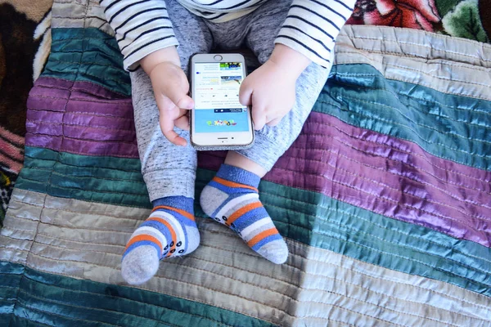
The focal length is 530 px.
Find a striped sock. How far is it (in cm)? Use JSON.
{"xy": [243, 211], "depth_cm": 62.3}
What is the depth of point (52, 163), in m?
0.699
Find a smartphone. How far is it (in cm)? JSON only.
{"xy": [219, 103], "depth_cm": 63.1}
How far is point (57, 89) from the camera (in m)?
0.728
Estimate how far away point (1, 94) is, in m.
0.799
